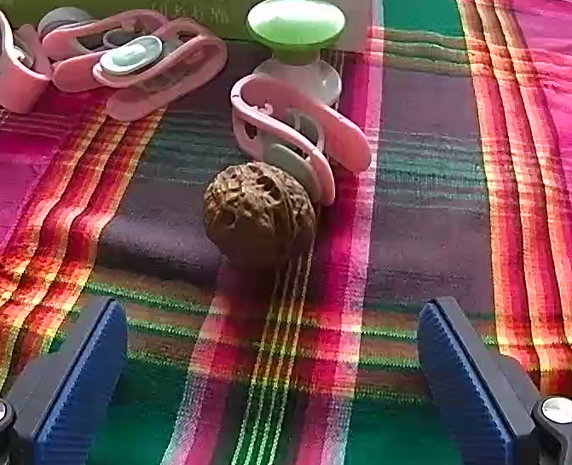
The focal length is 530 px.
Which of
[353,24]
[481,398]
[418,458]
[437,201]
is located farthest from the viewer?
[353,24]

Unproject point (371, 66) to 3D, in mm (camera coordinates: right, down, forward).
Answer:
(34, -64, 196)

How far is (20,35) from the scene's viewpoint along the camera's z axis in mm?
193

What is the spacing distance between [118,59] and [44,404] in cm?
12.6

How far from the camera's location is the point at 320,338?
0.429ft

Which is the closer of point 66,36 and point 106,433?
point 106,433

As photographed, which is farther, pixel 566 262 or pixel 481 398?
pixel 566 262

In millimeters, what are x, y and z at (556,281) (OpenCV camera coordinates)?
(79, 16, 139)

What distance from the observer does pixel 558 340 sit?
0.127 meters

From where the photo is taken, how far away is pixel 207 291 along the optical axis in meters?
0.139

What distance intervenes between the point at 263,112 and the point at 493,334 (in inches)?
3.68

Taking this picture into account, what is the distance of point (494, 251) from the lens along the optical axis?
0.479ft

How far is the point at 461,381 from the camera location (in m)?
0.090

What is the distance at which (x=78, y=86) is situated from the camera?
18.0 cm

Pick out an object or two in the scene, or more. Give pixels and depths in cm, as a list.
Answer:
- green-topped knob (297,35): 15.9 cm
- brown walnut (260,220): 12.7 cm

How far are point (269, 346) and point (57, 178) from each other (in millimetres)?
91

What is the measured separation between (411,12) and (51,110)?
0.535ft

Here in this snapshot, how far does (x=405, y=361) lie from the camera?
126mm
